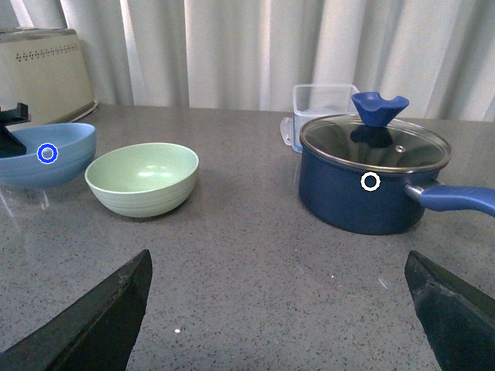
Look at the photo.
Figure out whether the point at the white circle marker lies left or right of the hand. right
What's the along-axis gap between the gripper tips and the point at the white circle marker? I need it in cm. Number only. 20.2
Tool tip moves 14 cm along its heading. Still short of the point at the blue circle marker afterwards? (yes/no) Yes
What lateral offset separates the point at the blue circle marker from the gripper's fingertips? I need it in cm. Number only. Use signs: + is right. -23.7
